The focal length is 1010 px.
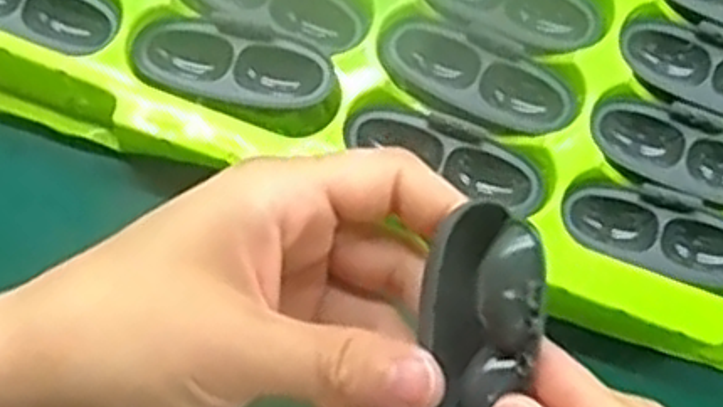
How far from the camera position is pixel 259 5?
1.138 feet

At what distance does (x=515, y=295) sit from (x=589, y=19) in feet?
0.467

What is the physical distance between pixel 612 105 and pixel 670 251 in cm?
5.3

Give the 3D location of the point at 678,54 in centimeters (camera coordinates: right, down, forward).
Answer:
(11.0, -5.2, 34.5)

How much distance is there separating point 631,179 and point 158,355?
0.558ft

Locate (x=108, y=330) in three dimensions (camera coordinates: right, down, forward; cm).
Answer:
(-6.1, 3.1, 24.9)

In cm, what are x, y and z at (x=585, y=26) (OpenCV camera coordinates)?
(7.8, -6.2, 34.6)

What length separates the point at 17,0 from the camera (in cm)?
34.6

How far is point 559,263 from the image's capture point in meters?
0.319

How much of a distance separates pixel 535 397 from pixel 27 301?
129 millimetres

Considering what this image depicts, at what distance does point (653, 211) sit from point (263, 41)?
0.142 m

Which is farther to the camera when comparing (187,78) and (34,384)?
(187,78)

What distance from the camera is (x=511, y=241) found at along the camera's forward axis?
23.6 centimetres

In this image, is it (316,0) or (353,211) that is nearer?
(353,211)

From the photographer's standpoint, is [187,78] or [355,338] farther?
[187,78]

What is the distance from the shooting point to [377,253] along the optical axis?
28.0 centimetres

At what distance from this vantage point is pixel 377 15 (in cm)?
34.1

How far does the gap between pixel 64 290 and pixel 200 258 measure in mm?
36

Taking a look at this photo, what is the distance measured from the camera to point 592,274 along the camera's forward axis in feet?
1.047

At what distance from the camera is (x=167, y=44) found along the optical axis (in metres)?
0.340

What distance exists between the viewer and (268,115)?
33.1cm
